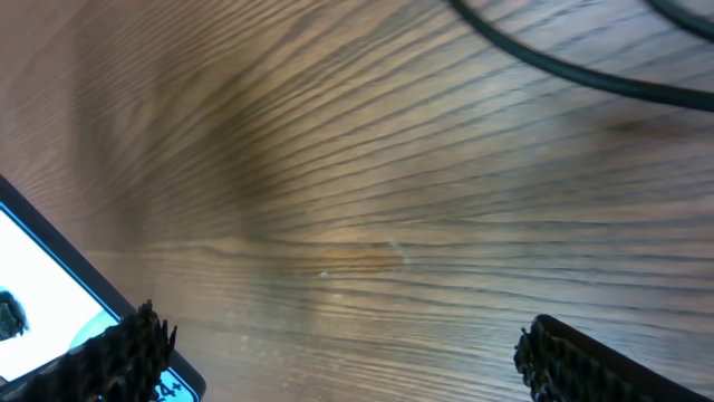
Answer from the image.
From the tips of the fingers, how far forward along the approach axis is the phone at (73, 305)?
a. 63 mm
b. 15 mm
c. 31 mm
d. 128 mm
c
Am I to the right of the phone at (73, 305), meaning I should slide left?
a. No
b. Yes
b
